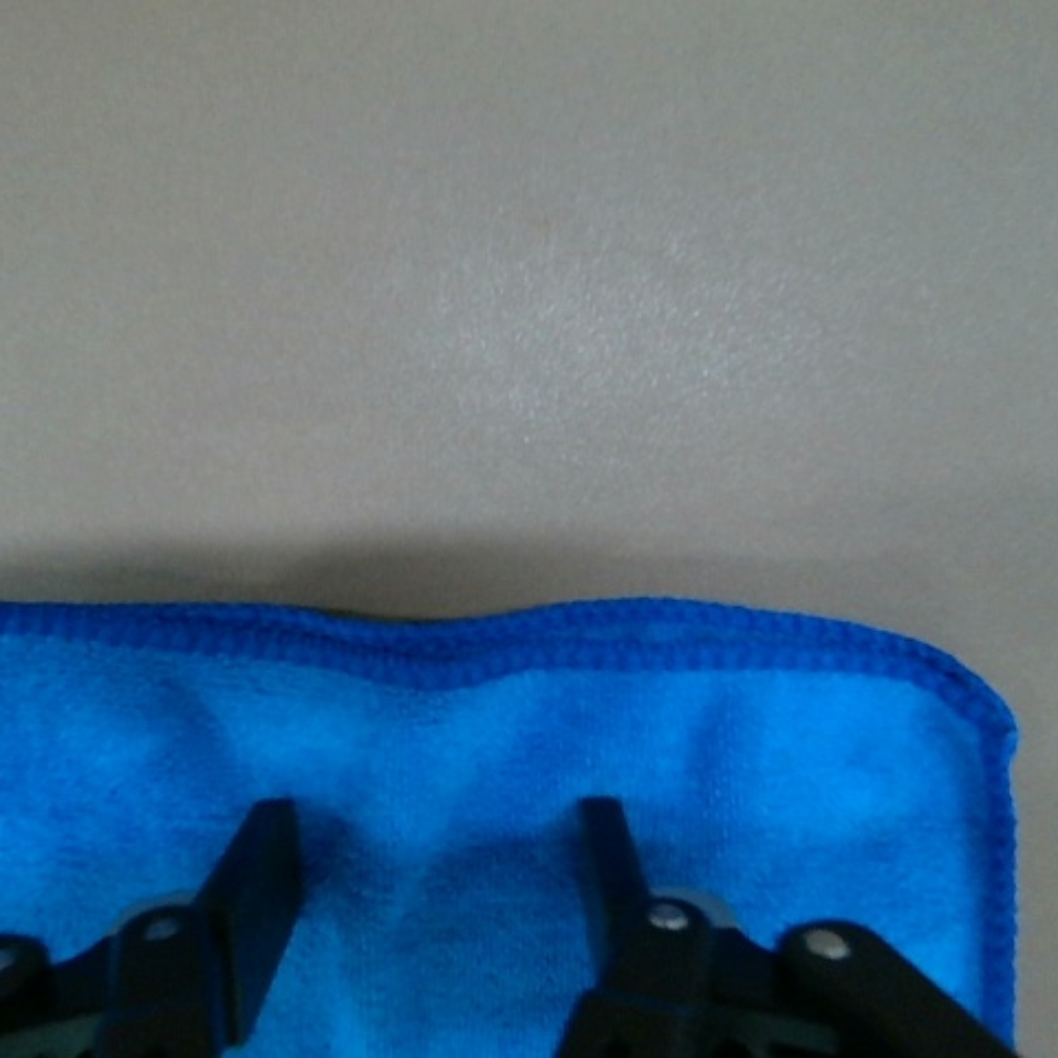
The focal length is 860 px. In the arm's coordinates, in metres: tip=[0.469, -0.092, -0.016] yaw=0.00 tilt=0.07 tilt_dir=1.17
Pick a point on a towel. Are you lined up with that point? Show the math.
Towel: pixel (7, 765)
Where the gripper would land: (438, 842)
Gap right in the picture ≈ -0.068 m
Gap up in the picture ≈ 0.025 m
Picture right, in the arm's axes = (cos(yaw), sin(yaw)) = (cos(0.00), sin(0.00)) = (1.000, 0.000)
Picture up, in the arm's axes = (-sin(yaw), cos(yaw)) = (0.000, 1.000)
Move = gap right × picture right + gap up × picture up = -0.068 × (1.000, 0.000) + 0.025 × (0.000, 1.000) = (-0.068, 0.025) m
Target = tip + move = (0.469, -0.092) + (-0.068, 0.025) = (0.401, -0.067) m
Length of the move = √((-0.068)² + 0.025²) = 0.072 m
Lined up (within 0.02 m)? 0.072 ≥ 0.02, so no
